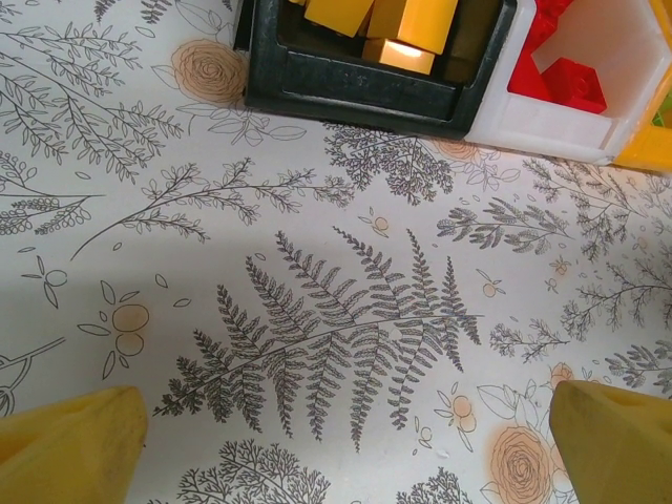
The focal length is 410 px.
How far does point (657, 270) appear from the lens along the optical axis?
0.977 feet

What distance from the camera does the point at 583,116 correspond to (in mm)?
245

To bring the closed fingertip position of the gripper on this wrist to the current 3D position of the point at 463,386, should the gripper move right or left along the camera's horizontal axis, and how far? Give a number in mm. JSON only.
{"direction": "right", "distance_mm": 60}

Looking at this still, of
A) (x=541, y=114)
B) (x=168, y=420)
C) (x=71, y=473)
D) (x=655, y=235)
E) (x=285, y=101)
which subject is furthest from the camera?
(x=655, y=235)

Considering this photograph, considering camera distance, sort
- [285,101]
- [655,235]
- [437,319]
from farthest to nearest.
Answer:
[655,235], [437,319], [285,101]

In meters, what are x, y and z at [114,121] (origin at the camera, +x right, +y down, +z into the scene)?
(-0.100, -0.058, 0.180)

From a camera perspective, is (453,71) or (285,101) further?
(453,71)

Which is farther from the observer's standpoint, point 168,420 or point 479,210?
point 479,210

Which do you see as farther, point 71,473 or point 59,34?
point 59,34

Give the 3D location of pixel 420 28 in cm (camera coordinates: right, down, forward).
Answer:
(4.2, -11.6, 21.1)

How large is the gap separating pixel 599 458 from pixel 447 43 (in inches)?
8.34

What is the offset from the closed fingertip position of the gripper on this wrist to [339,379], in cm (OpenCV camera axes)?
(-0.2, 2.2, 8.8)

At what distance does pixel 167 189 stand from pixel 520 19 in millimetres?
184

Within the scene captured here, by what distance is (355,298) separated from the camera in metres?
0.197

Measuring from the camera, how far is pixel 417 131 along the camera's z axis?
0.705ft

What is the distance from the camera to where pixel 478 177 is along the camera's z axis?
257mm

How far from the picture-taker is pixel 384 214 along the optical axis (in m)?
0.220

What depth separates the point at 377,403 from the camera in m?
0.184

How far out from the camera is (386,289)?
0.674 ft

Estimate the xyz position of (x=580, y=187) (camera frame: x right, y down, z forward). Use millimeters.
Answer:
(175, -47, 295)

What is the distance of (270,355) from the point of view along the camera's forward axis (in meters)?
0.173

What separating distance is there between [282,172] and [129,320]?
0.318 ft

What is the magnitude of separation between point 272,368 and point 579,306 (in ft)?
0.647

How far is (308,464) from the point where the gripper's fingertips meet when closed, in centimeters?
8.9

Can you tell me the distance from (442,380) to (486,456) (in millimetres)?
41

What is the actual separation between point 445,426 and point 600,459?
124 millimetres

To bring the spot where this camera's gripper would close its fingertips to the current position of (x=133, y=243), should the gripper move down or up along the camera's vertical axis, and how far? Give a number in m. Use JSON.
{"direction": "up", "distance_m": 0.038}
